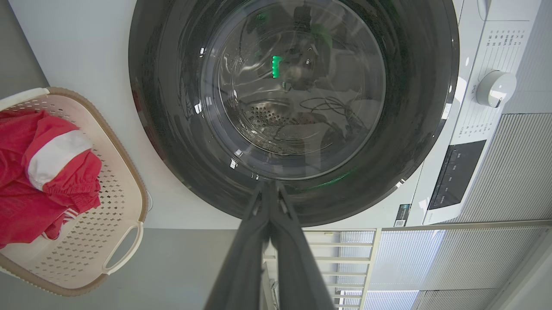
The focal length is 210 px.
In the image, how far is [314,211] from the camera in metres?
0.374

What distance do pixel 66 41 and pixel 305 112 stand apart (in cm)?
39.1

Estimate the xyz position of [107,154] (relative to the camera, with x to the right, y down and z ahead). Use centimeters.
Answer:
(-30.5, 0.7, 37.5)

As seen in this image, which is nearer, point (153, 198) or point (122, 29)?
point (122, 29)

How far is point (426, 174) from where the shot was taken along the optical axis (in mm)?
351

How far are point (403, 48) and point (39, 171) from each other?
1.567 ft

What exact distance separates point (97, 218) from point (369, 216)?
53.1 cm

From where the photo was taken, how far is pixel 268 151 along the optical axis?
0.381 meters

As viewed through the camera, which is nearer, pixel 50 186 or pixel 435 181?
pixel 50 186

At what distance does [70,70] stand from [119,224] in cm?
28.5

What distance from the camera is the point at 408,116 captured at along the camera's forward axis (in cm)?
29.2

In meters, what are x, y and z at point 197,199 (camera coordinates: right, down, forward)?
(-0.162, 0.104, 0.441)

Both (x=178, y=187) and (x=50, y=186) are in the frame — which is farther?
(x=178, y=187)

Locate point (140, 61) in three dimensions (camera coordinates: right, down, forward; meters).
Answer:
(-0.180, -0.119, 0.277)

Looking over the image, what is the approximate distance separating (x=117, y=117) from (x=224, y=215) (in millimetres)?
277

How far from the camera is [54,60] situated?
1.077ft

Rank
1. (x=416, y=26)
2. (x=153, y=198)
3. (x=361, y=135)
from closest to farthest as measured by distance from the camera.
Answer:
(x=416, y=26)
(x=361, y=135)
(x=153, y=198)

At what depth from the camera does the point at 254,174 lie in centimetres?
37.7

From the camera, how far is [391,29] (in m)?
0.258

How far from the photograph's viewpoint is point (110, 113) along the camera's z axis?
14.26 inches

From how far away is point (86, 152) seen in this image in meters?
0.287

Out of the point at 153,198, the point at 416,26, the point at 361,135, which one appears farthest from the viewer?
the point at 153,198

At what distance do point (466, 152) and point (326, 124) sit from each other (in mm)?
229
